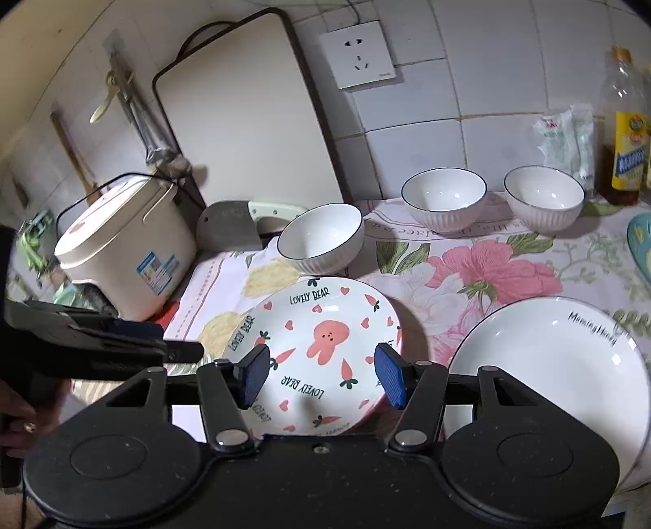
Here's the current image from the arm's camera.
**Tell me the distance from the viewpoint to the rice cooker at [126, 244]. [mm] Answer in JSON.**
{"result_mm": 416}

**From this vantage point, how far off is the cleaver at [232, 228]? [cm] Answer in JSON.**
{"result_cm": 52.9}

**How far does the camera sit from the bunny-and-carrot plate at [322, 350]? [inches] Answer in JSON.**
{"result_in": 12.8}

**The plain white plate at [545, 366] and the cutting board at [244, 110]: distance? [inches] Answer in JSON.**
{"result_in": 20.0}

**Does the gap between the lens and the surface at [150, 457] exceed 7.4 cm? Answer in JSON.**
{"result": false}

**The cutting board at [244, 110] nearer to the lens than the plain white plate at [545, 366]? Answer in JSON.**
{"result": false}

